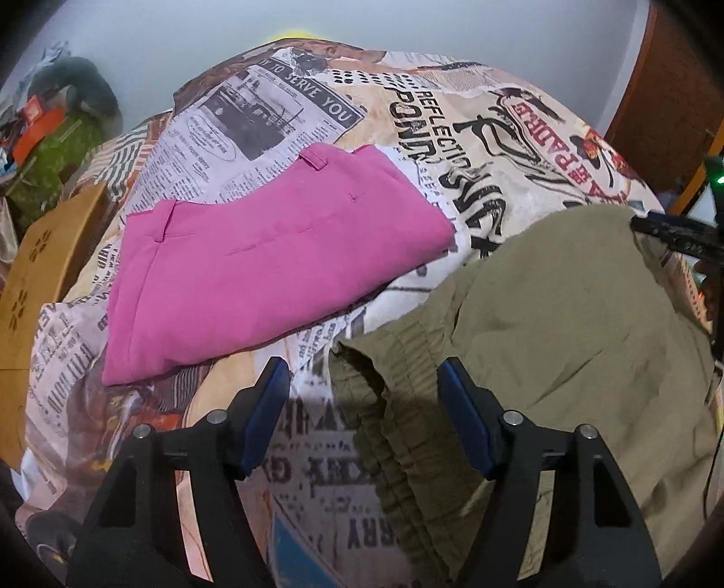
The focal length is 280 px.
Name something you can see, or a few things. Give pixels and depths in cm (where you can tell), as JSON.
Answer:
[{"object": "cardboard box", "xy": [32, 289]}, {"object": "printed bedspread", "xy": [294, 118], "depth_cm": 29.2}]

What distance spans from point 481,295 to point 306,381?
9.4cm

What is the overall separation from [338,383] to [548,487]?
0.115 m

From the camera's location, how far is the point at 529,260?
139 millimetres

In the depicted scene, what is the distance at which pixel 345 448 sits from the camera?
11.2 centimetres

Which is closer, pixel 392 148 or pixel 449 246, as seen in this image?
pixel 449 246

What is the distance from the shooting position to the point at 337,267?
143mm

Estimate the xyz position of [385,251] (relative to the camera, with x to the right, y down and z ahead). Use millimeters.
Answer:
(12, -21, 143)

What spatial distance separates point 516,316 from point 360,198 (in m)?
0.114

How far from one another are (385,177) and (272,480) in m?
0.187

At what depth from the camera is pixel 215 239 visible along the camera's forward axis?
179mm

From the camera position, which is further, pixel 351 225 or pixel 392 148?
pixel 392 148

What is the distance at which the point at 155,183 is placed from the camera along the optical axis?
237 mm

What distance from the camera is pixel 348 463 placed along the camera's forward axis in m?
0.107

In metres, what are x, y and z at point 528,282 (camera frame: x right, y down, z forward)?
(0.089, -0.005, 0.132)

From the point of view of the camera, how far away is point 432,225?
14.7 cm

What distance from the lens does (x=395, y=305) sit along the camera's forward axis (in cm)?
13.9

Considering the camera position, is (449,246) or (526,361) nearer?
(526,361)
